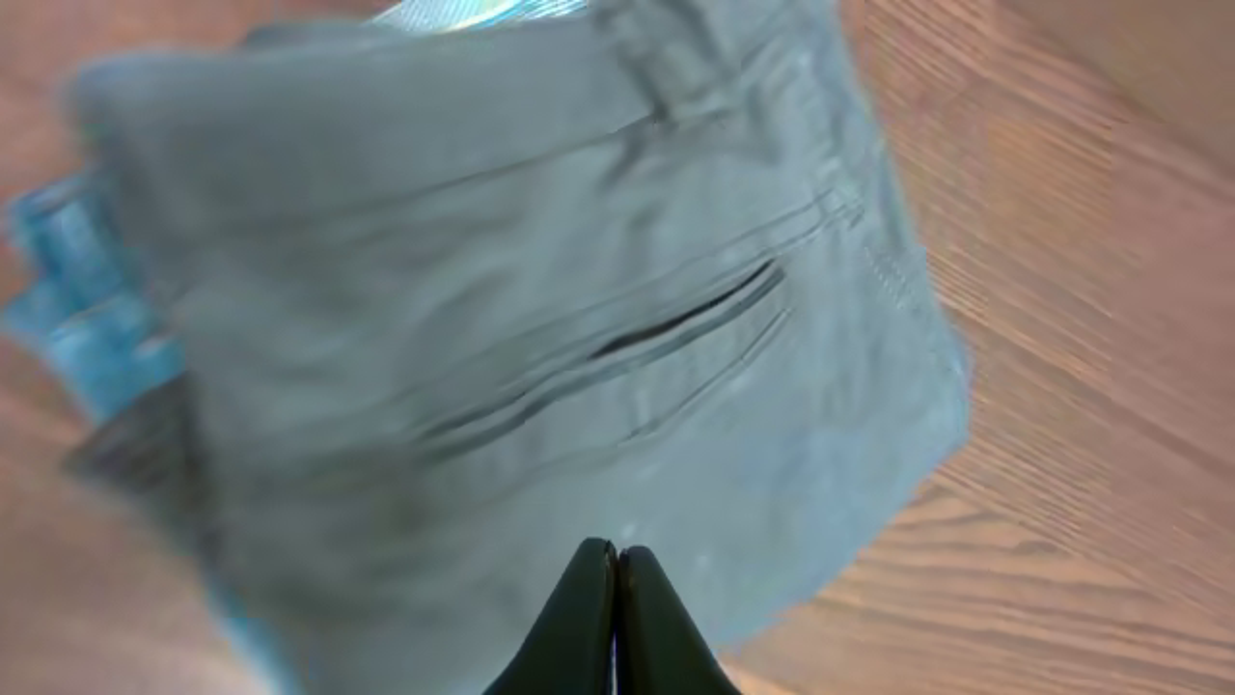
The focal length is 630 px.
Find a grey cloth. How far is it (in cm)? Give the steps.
Location: (533, 263)
Opposite edges: (188, 377), (940, 312)
Apparent span = √((940 − 188)² + (377 − 312)²) = 755 px
Real span ≈ 35.2 cm
Distance = focal length × real span ÷ apparent span = 630 × 35.2 ÷ 755 = 29.4 cm
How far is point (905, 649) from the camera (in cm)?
33.2
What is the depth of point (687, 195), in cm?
29.3
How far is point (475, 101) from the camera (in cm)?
26.6
